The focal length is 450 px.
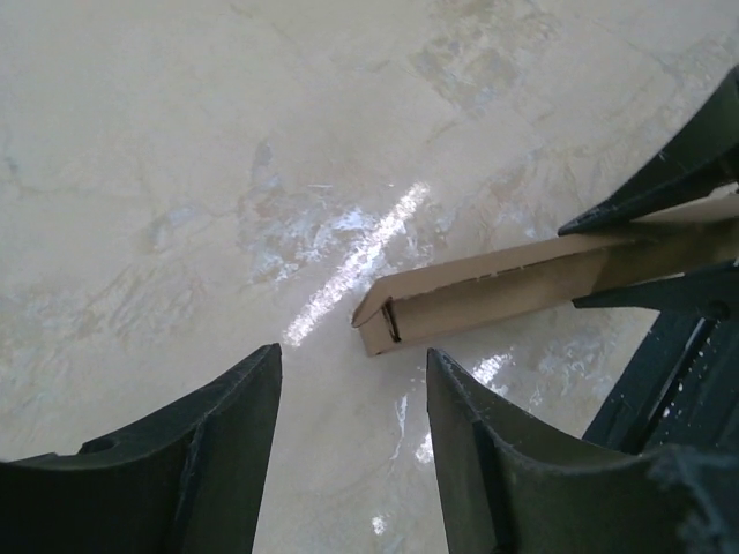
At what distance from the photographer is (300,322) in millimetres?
336

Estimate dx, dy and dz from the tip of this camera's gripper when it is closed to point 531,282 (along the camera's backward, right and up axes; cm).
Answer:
(-6.9, 8.3, 2.4)

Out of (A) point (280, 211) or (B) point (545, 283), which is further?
(A) point (280, 211)

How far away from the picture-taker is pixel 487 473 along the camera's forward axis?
0.234ft

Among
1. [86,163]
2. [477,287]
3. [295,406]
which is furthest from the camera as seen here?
[86,163]

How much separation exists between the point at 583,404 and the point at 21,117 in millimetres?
492

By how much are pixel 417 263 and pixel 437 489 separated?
6.55 inches

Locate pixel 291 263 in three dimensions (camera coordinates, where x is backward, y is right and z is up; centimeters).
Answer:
(-34.5, -6.5, 1.3)

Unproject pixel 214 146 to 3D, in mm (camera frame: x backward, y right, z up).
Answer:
(-359, -131, 108)

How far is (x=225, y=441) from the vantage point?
91mm

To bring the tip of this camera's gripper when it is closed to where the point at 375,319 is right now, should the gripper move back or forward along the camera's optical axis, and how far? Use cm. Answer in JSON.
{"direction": "forward", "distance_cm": 6.7}

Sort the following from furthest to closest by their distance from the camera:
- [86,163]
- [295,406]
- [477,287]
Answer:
[86,163], [295,406], [477,287]

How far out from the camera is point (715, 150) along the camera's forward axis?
0.500 feet

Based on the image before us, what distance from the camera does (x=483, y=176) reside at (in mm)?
375

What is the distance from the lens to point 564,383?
0.344m

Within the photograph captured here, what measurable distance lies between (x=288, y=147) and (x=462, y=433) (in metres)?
0.322

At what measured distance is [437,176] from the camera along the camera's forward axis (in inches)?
14.61

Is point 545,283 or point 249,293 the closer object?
point 545,283

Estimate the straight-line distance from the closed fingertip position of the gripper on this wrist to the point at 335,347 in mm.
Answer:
189

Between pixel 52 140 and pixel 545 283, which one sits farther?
pixel 52 140

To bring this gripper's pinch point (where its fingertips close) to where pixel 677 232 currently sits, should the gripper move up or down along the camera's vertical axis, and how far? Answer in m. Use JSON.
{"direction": "up", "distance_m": 0.049}

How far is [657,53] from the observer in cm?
41.9

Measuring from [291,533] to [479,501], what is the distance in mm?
276

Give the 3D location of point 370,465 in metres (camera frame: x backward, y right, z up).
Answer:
(-0.318, -0.005, -0.131)

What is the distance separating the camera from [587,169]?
0.386 meters

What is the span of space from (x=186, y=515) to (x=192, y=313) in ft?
0.913

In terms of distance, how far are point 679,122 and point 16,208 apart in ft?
1.830
